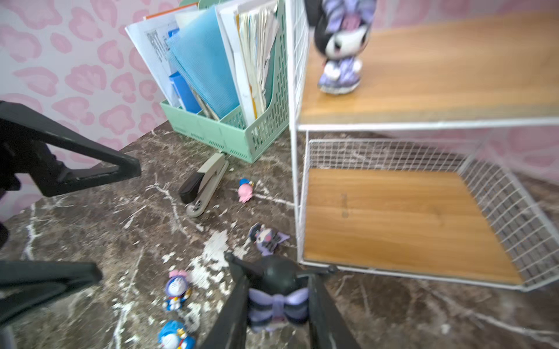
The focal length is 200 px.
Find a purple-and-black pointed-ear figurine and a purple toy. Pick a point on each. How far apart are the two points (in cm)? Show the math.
Purple-and-black pointed-ear figurine: pixel (342, 28), depth: about 12.1 cm
Purple toy: pixel (266, 238), depth: about 31.9 cm
Offset in the image plane: about 19.0 cm
Depth offset = 31.9 - 12.1 = 19.8 cm
Total distance = sqrt(offset in the image plane^2 + depth offset^2) = sqrt(19.0^2 + 19.8^2) = 27.4 cm
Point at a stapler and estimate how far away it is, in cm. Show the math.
Position in the image: (196, 190)
Opposite edges: (186, 210), (217, 153)
Span in pixels = sqrt((217 - 186)^2 + (210 - 153)^2) = 65 px
True span: about 13.8 cm
Depth = focal length * true span / span in pixels = 200 * 13.8 / 65 = 42.5 cm
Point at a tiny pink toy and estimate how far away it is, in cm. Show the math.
Position in the image: (245, 184)
Opposite edges: (243, 202), (246, 179)
Span in pixels = sqrt((246 - 243)^2 + (202 - 179)^2) = 23 px
True span: about 4.8 cm
Depth = focal length * true span / span in pixels = 200 * 4.8 / 23 = 41.7 cm
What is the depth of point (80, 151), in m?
0.13
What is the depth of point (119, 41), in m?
0.54
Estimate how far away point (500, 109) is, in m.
0.12
